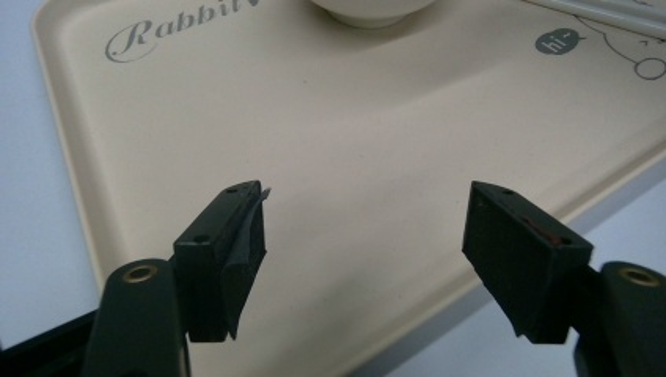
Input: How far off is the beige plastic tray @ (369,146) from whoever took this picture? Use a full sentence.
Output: The beige plastic tray @ (369,146) is at a depth of 16.7 cm.
